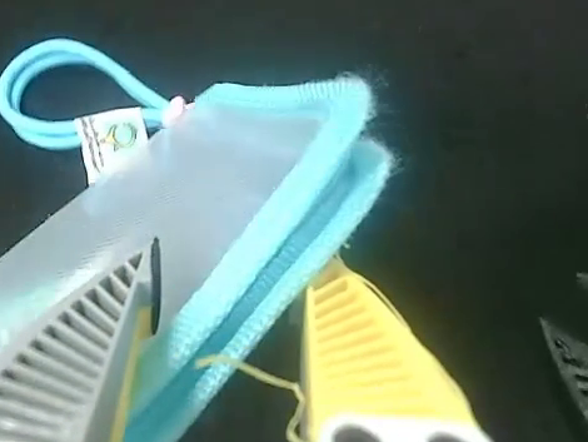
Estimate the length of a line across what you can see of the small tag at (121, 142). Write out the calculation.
Actual span ~ 3.2 cm
Edge pixels: (81, 151), (146, 137)
Span in pixels = sqrt((146 - 81)**2 + (151 - 137)**2) = 66 px
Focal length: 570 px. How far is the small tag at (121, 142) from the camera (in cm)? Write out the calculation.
Distance from the camera = focal length * actual span / span in pixels = 570 * 3.2 / 66 = 27.6 cm
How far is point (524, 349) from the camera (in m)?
0.234
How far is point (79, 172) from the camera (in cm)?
26.8
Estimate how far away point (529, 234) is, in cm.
25.7
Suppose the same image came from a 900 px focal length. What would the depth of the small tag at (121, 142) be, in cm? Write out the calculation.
Distance from the camera = focal length * actual span / span in pixels = 900 * 3.2 / 66 = 43.6 cm
